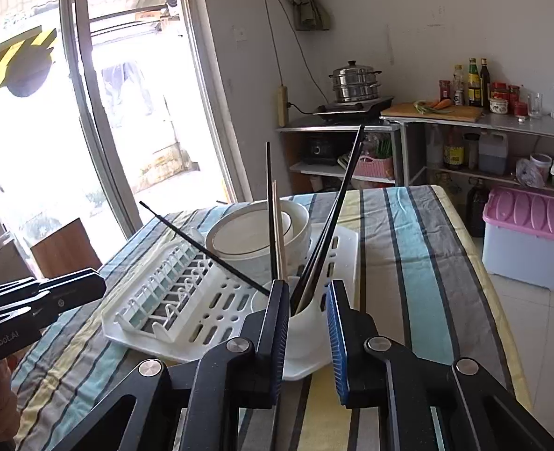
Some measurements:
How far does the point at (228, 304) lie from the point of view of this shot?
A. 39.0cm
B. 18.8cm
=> A. 39.0cm
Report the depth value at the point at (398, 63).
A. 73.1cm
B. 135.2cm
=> B. 135.2cm
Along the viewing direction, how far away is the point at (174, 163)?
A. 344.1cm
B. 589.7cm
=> A. 344.1cm
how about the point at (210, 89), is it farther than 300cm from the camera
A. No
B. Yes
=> A. No
